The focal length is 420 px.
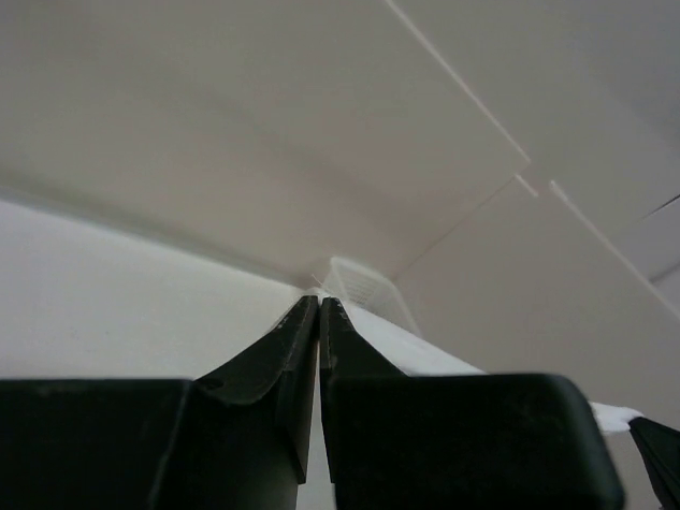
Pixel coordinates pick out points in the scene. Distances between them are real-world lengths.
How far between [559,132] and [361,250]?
1.636 feet

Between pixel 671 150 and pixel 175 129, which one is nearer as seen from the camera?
pixel 175 129

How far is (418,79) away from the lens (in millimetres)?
693

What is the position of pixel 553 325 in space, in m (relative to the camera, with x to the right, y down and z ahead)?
(0.422, 0.140, 0.828)

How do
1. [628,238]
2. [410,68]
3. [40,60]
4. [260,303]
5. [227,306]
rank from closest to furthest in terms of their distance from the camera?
[40,60]
[410,68]
[227,306]
[260,303]
[628,238]

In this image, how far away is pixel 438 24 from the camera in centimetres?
64.1

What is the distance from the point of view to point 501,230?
0.95 metres

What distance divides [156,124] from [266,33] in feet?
0.67

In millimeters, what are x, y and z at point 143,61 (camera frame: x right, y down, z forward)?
(-255, -251, 537)

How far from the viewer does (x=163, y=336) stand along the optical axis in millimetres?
625

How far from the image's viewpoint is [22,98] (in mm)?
522

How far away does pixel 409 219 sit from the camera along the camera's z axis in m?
0.96

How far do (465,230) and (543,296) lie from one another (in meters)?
0.24

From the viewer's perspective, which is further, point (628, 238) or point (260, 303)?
point (628, 238)

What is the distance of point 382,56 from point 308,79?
120mm

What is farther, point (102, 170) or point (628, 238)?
point (628, 238)

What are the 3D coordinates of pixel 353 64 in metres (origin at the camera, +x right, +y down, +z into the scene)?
(0.021, -0.288, 0.637)

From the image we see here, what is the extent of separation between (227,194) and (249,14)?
0.30m

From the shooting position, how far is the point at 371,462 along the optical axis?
0.03 metres

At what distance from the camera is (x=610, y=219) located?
123.1cm

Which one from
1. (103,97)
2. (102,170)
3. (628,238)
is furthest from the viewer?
(628,238)

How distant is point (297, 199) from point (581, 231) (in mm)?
571

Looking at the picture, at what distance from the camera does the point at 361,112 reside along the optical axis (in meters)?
0.70
